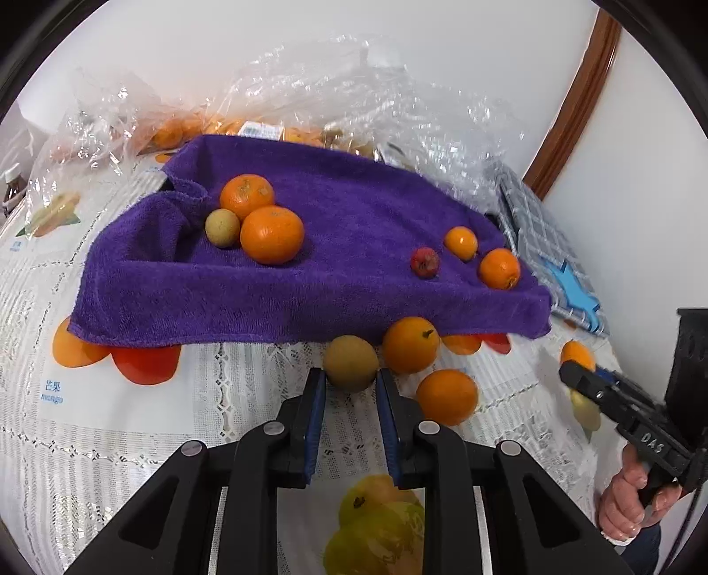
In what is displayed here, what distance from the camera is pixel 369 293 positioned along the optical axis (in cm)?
13.7

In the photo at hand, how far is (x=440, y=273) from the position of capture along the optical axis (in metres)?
0.223

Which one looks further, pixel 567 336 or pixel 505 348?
pixel 567 336

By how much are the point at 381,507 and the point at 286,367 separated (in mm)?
83

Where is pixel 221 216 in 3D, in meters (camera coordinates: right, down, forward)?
(-0.080, -0.056, 0.150)

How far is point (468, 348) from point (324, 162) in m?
0.234

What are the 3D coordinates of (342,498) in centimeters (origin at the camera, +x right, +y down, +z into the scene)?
(-0.3, 8.3, 9.6)

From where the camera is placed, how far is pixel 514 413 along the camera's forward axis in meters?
0.157

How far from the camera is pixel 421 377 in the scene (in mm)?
155

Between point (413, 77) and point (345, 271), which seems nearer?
point (345, 271)

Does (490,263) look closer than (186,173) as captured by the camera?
No

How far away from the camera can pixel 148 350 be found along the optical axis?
106mm

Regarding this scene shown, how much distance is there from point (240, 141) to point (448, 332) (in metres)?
0.263

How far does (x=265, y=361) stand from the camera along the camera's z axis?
0.429 ft

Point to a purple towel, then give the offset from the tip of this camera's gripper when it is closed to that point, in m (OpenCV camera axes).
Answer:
[336,274], offset (-0.006, -0.050, 0.000)

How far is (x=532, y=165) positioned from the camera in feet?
1.712

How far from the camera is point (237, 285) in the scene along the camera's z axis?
11.3cm

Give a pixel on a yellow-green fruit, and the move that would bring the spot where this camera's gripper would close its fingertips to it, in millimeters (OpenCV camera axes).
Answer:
(222, 227), offset (-77, -84, 19)

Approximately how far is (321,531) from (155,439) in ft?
0.259

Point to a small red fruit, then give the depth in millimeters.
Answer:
(425,262), 202 millimeters
